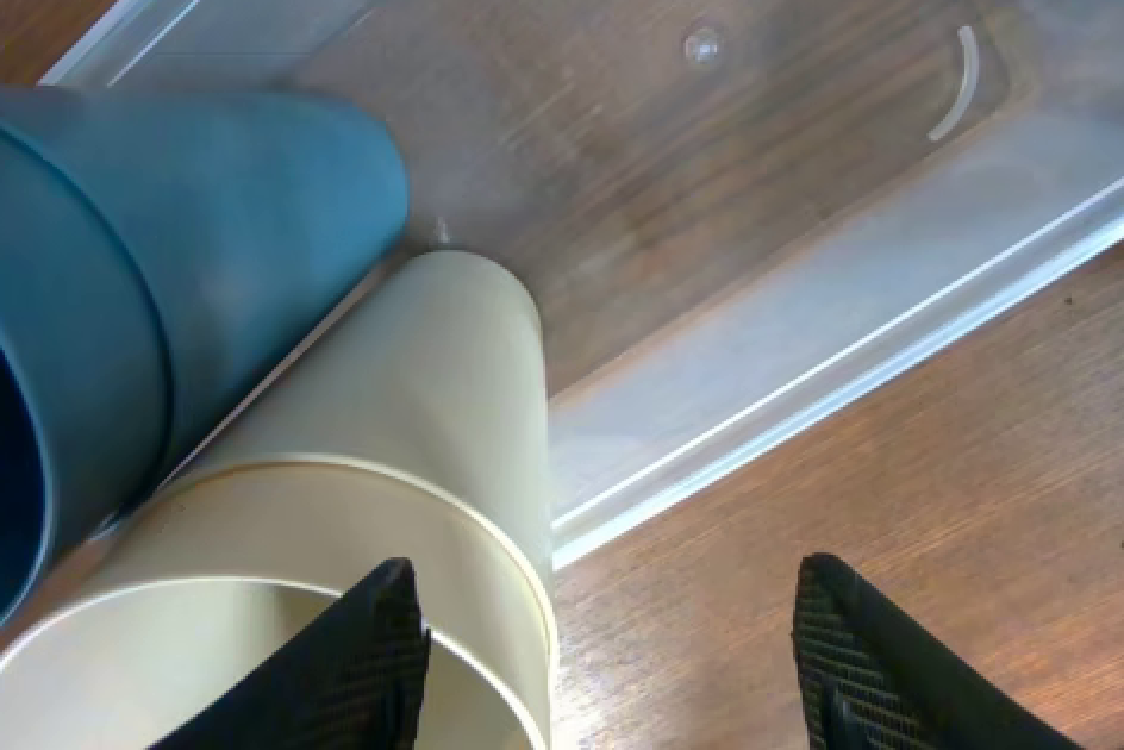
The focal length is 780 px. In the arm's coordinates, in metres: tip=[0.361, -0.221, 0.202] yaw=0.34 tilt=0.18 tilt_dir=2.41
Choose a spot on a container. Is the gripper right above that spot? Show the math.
Container: at (787, 117)
Going straight down, the gripper lands at: (663, 250)
Error right in the image ~ 0.043 m
Error up in the image ~ 0.050 m
Image right, in the arm's axes = (cos(yaw), sin(yaw)) = (cos(0.34), sin(0.34)) = (0.943, 0.333)
Image up, in the arm's axes = (-sin(yaw), cos(yaw)) = (-0.333, 0.943)
Move = error right * image right + error up * image up = 0.043 * (0.943, 0.333) + 0.050 * (-0.333, 0.943) = (0.024, 0.061) m
Goal = tip + move = (0.361, -0.221) + (0.024, 0.061) = (0.385, -0.160) m
Length of the move = sqrt(0.024**2 + 0.061**2) = 0.066 m
Lined up (within 0.02 m)? 0.066 >= 0.02, so no
